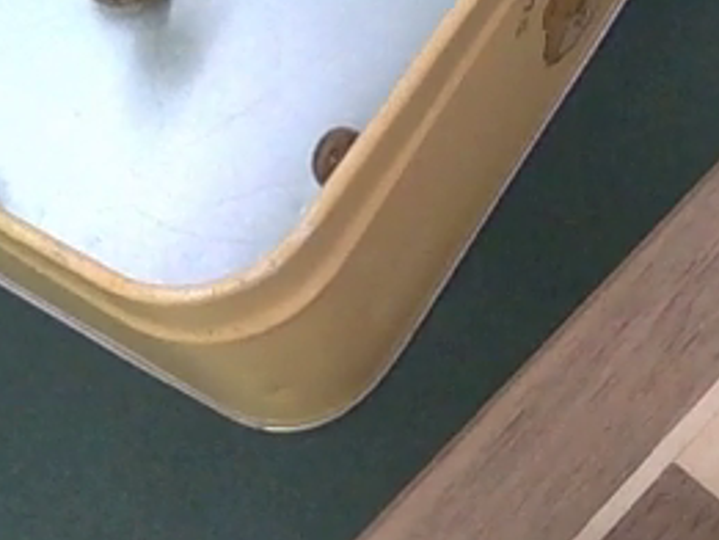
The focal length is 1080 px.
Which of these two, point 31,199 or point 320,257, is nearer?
point 320,257

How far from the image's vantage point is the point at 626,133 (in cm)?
19.9

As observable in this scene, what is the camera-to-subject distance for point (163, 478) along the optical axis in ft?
0.61

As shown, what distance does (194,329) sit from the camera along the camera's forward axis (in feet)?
0.47

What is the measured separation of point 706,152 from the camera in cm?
19.4

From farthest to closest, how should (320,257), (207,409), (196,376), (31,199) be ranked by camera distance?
(31,199) > (207,409) > (196,376) > (320,257)

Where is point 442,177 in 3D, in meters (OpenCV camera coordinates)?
(0.013, -0.014, 0.165)

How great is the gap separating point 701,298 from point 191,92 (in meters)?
0.11

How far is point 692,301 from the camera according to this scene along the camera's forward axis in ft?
0.52

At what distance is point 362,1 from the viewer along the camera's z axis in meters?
0.22

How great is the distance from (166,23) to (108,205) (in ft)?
0.13

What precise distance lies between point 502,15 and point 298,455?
0.08m

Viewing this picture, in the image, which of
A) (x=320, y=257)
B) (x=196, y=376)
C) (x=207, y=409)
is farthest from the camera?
(x=207, y=409)

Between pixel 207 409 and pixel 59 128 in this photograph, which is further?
pixel 59 128

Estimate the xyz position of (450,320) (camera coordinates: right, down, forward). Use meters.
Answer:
(0.016, 0.009, 0.190)

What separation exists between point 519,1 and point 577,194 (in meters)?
0.05

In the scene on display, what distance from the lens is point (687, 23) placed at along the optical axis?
0.675 ft

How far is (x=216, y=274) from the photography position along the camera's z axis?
0.20m

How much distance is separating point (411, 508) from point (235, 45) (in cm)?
10.7

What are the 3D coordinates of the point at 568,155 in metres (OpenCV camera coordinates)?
(0.039, -0.021, 0.199)

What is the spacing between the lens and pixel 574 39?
0.19 m

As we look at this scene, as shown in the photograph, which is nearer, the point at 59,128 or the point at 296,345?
the point at 296,345

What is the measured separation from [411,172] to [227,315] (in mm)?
34
